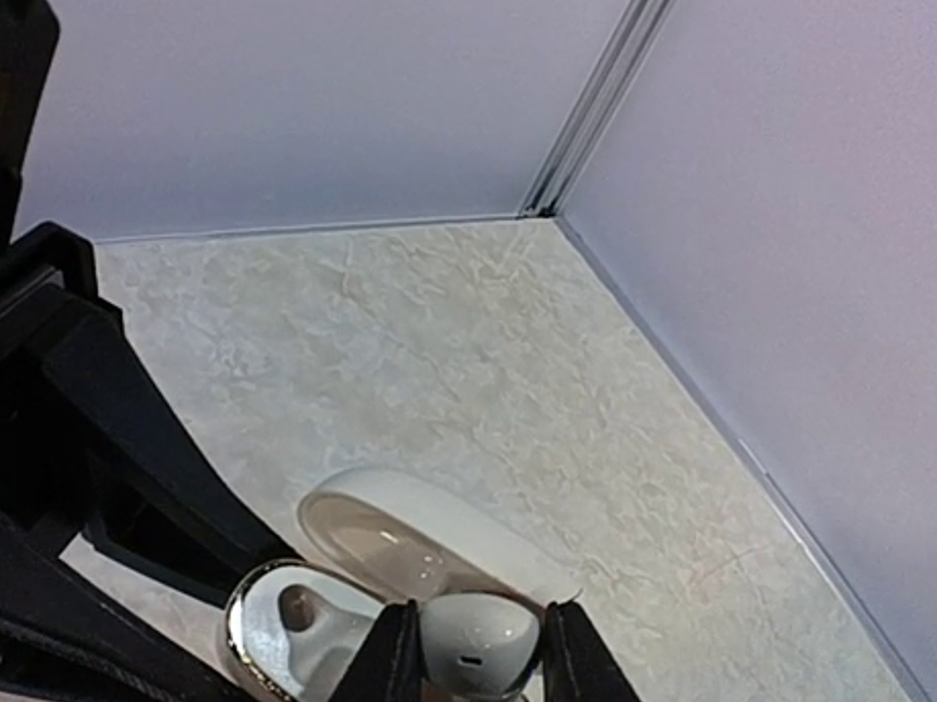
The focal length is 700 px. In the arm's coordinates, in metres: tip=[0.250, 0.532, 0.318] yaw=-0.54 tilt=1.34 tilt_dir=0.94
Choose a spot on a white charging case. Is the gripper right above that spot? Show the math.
White charging case: pixel (403, 541)
Going straight down, the gripper lands at: (480, 632)
Gap right in the image ≈ -0.013 m
Gap up in the image ≈ 0.011 m
Image right, in the arm's axes = (cos(yaw), sin(yaw)) = (cos(-0.54), sin(-0.54)) = (0.858, -0.514)
Image up, in the arm's axes = (-sin(yaw), cos(yaw)) = (0.514, 0.858)
Move = gap right * image right + gap up * image up = -0.013 * (0.858, -0.514) + 0.011 * (0.514, 0.858) = (-0.005, 0.016) m
New position = tip + move = (0.250, 0.532) + (-0.005, 0.016) = (0.245, 0.548) m
Distance to move = sqrt((-0.005)^2 + 0.016^2) = 0.017 m
Lined up (within 0.02 m)? 0.017 < 0.02, so yes
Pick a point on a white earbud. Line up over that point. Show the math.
White earbud: pixel (476, 635)
Going straight down, the gripper lands at: (480, 632)
Gap right in the image ≈ -0.005 m
Gap up in the image ≈ -0.005 m
Image right, in the arm's axes = (cos(yaw), sin(yaw)) = (cos(-0.54), sin(-0.54)) = (0.858, -0.514)
Image up, in the arm's axes = (-sin(yaw), cos(yaw)) = (0.514, 0.858)
Move = gap right * image right + gap up * image up = -0.005 * (0.858, -0.514) + (-0.005) * (0.514, 0.858) = (-0.007, -0.002) m
New position = tip + move = (0.250, 0.532) + (-0.007, -0.002) = (0.243, 0.530) m
Distance to move = sqrt((-0.007)^2 + (-0.002)^2) = 0.007 m
Lined up already (within 0.02 m)? 0.007 < 0.02, so yes
